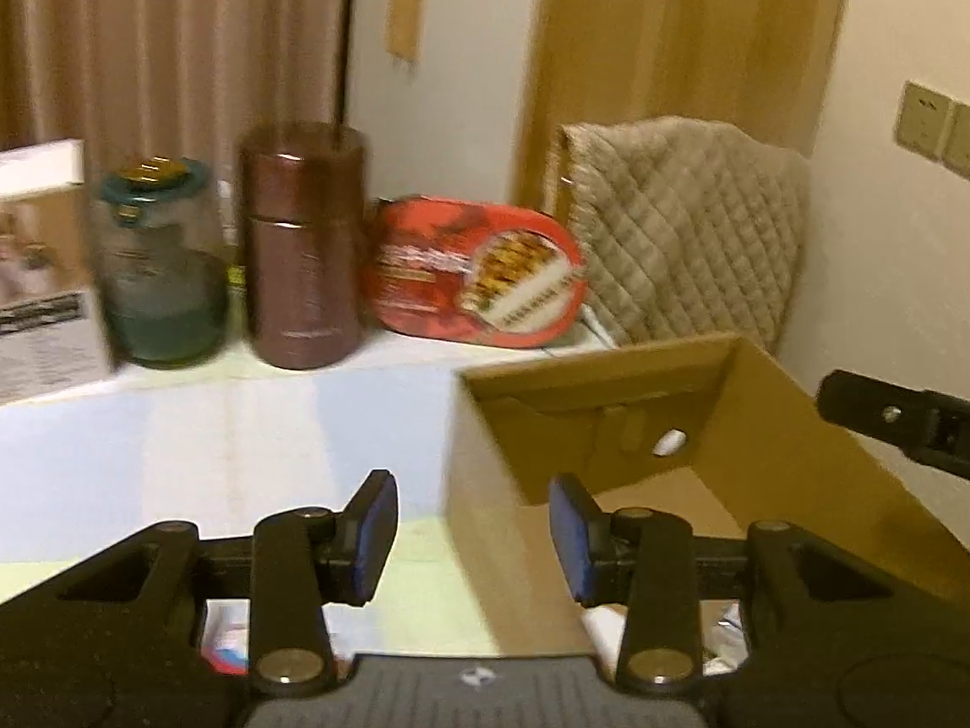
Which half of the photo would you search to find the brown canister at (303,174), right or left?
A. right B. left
B. left
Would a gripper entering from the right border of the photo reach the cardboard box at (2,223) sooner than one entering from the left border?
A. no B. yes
A. no
